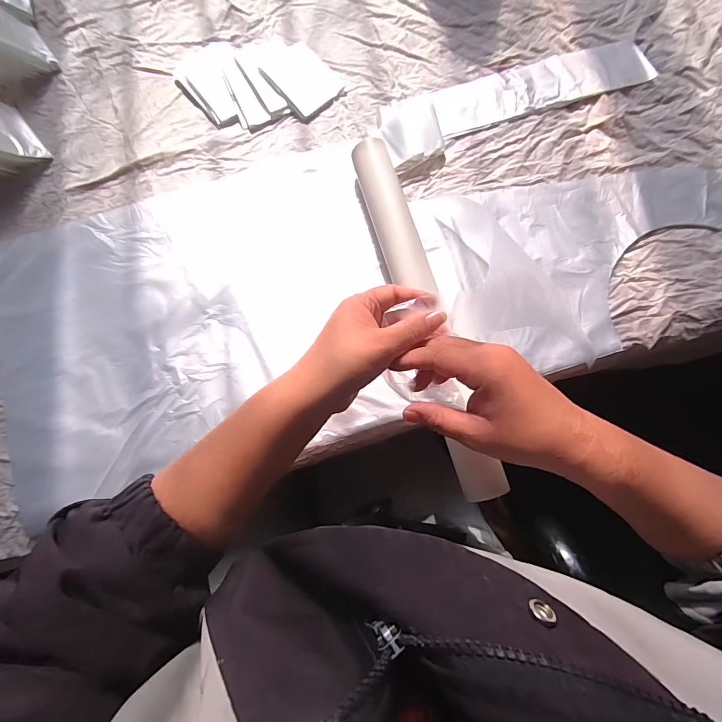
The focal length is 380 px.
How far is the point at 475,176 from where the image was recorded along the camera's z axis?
41.4 cm

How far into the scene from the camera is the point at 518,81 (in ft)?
1.42

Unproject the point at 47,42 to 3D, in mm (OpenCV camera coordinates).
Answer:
(-379, -385, 454)

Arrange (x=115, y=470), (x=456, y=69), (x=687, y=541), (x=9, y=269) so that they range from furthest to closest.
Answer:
(x=456, y=69)
(x=9, y=269)
(x=115, y=470)
(x=687, y=541)

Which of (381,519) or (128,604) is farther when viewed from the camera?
(381,519)

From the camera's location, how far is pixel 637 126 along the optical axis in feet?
1.38

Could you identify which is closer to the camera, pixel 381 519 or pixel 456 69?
pixel 381 519

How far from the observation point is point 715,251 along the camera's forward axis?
38.8cm

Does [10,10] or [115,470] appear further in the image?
[10,10]

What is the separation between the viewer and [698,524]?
0.759ft

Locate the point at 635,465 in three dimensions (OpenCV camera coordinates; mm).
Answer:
(167, 64, 229)

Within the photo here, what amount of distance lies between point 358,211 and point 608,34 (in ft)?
1.23

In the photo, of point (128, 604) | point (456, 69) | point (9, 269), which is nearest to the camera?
point (128, 604)

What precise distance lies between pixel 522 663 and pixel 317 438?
254 millimetres

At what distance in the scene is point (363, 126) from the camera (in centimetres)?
43.0

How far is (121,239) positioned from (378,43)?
382 mm

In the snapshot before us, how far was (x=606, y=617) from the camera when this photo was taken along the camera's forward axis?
0.20 metres

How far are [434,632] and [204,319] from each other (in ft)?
1.11

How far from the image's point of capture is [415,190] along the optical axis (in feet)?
1.36

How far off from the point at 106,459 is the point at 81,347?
0.12 metres

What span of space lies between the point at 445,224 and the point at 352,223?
0.10 meters

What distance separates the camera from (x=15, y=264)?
397mm

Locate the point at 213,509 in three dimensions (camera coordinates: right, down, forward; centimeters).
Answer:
(-8.9, 9.1, 22.9)
